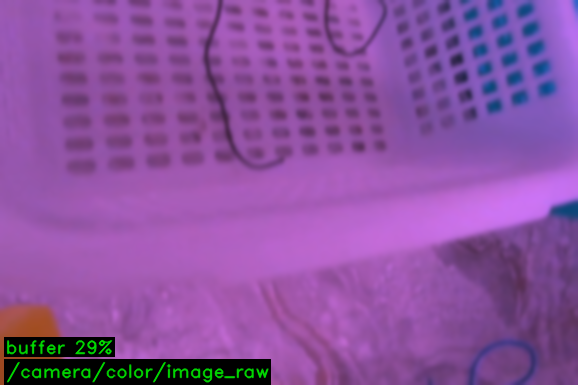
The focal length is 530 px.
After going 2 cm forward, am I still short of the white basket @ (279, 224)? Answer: Yes.
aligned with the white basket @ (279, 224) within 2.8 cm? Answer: Yes.
